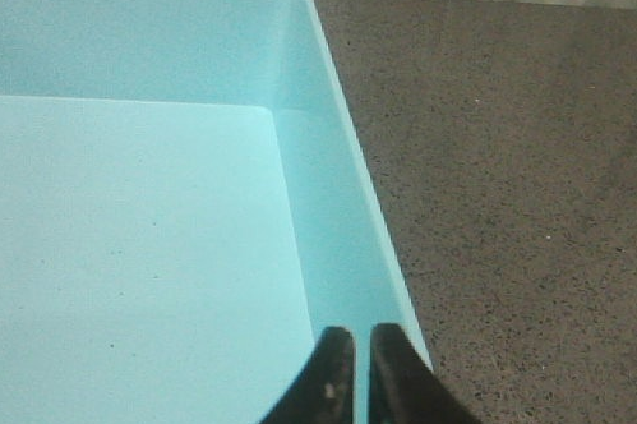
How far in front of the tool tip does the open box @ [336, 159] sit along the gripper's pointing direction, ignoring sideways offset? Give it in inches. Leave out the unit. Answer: 6.8
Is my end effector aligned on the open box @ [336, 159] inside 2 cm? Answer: yes
